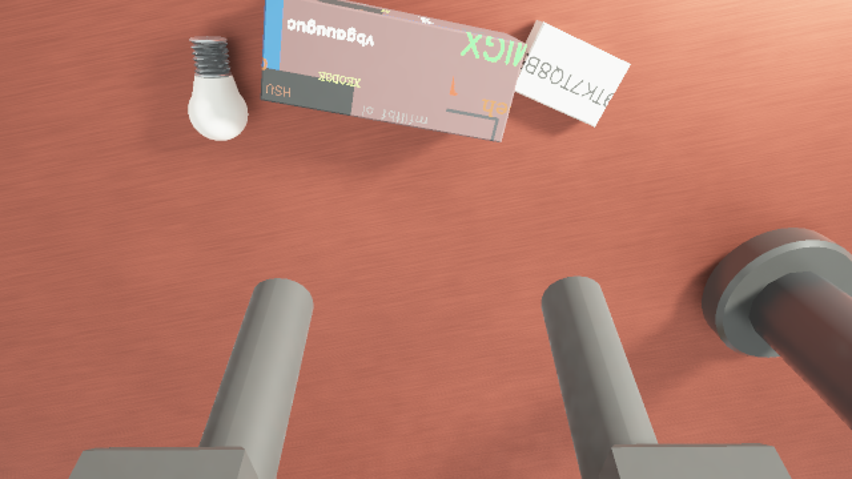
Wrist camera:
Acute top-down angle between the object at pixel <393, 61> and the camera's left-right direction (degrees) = 11
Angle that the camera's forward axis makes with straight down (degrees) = 27
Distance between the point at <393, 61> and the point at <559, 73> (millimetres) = 90
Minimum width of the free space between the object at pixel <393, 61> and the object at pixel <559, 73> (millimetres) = 6
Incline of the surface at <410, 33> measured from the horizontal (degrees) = 0
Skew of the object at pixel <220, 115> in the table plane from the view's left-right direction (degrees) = 87
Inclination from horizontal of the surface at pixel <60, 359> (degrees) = 0
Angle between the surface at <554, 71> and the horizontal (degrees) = 0
